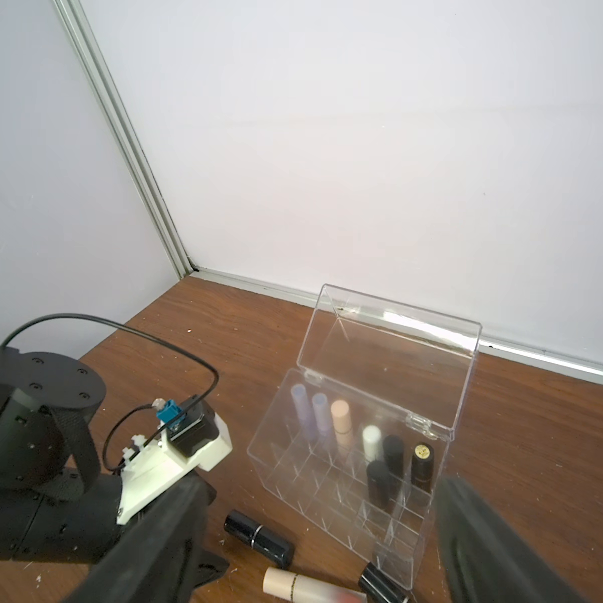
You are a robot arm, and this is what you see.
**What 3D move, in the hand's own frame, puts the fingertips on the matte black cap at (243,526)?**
Left by 2.5 inches, down by 10.5 inches, forward by 6.0 inches

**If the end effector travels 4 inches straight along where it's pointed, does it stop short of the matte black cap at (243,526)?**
Yes

